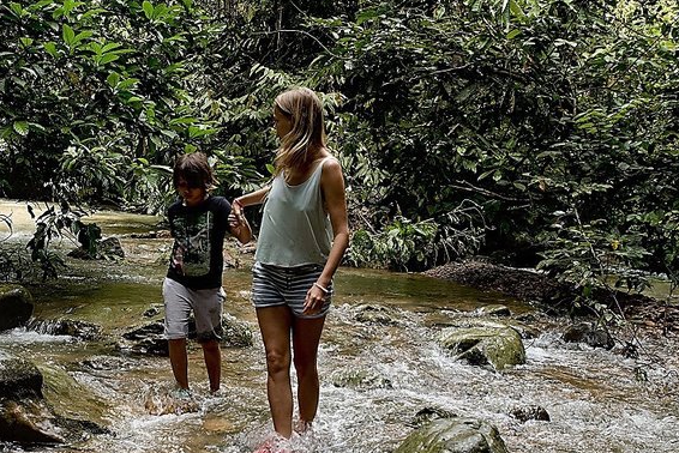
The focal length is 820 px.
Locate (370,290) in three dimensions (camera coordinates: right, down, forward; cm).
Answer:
(42, 96, 1242)

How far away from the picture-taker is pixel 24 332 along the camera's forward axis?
807 cm

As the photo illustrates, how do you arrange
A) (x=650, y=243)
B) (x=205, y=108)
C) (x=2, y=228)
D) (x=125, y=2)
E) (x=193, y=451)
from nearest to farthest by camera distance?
(x=193, y=451) → (x=125, y=2) → (x=650, y=243) → (x=205, y=108) → (x=2, y=228)

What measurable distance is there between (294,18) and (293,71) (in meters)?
0.99

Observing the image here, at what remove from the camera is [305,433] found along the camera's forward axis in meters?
5.25

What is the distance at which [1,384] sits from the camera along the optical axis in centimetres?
492

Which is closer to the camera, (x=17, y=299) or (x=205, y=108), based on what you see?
(x=17, y=299)

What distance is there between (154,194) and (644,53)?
6.29 meters

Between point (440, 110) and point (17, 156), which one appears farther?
point (440, 110)

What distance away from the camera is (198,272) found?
5819 millimetres

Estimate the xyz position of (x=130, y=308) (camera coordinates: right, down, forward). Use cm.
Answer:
(-246, 96, 942)

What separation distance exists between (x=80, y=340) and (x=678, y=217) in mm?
6758

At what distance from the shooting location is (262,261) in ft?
16.0

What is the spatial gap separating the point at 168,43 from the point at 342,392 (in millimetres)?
4589

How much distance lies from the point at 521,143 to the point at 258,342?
4.69m

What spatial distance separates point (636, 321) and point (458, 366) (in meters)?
4.21

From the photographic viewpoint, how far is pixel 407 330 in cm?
962

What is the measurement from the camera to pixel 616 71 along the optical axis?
11.7 m

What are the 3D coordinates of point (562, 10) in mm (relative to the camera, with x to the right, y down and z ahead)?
(2798, -2768, 11706)

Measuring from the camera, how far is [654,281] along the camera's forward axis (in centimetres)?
1421

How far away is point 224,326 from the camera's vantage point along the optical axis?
8.33 meters

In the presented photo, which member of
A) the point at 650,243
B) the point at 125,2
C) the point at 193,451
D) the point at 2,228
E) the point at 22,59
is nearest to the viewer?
the point at 193,451
